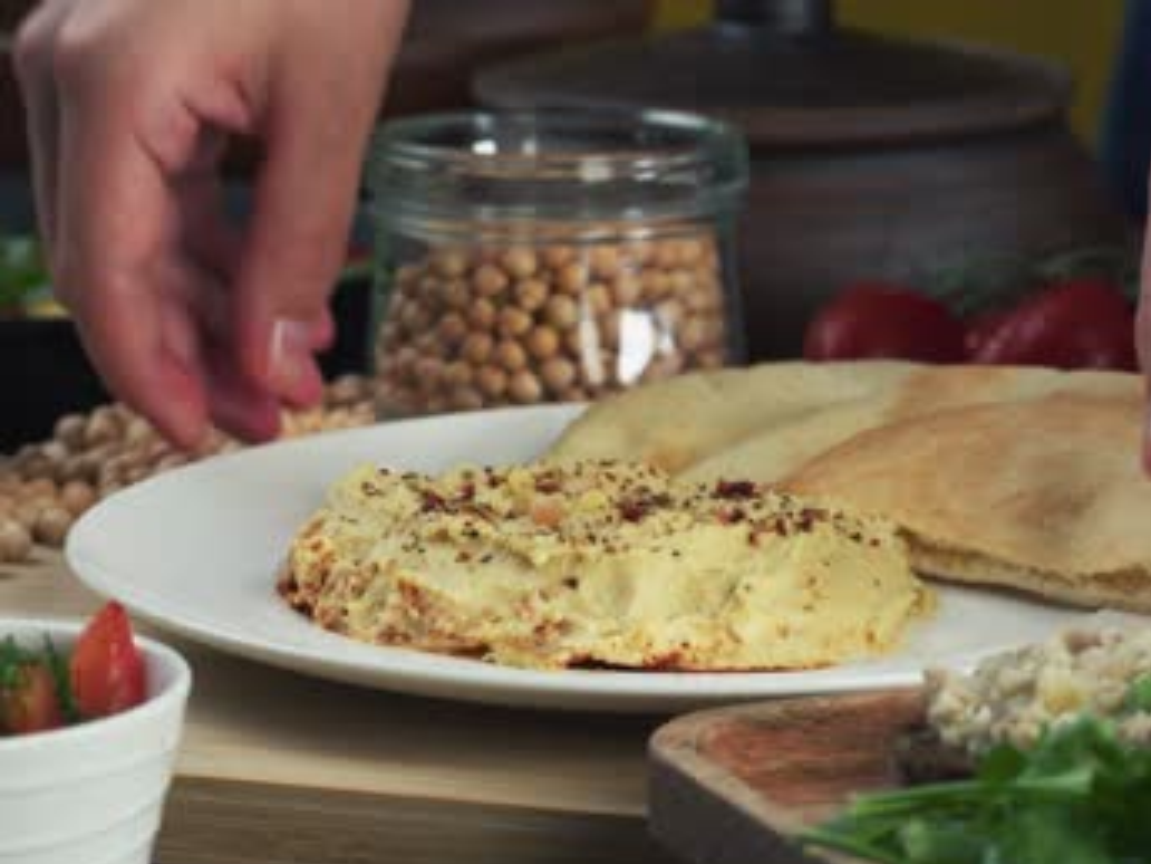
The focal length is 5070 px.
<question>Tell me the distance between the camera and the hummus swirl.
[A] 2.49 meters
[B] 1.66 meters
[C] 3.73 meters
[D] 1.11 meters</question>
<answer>D</answer>
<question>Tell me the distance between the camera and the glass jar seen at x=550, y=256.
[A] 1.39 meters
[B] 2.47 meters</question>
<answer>A</answer>
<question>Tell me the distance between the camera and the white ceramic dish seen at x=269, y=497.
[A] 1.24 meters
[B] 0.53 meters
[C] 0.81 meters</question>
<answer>A</answer>
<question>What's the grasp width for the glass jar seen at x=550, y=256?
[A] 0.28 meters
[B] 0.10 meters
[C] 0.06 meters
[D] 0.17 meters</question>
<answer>B</answer>
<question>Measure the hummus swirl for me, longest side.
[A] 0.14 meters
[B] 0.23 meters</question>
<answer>A</answer>
